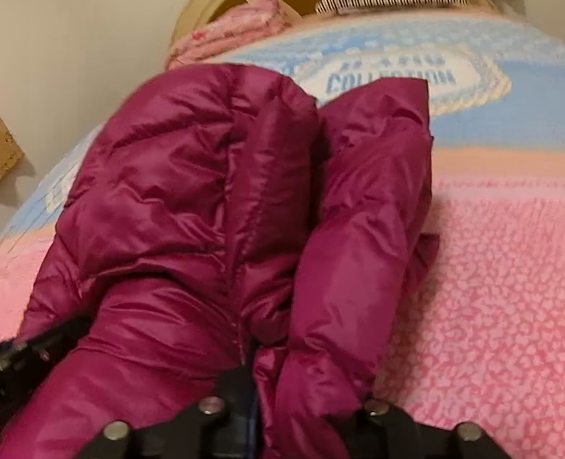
Query: Say the depth of the jacket at (207, 195).
Result: 131 millimetres
Query: closer one? pixel (412, 19) / pixel (28, 203)
Result: Pixel (28, 203)
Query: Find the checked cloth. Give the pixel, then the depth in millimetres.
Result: I can't tell, because I don't see any checked cloth.
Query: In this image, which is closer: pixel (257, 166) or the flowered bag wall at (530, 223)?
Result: I can't see the flowered bag wall here.
Query: Under 600 millimetres from the camera, pixel (444, 117)?
Result: Yes
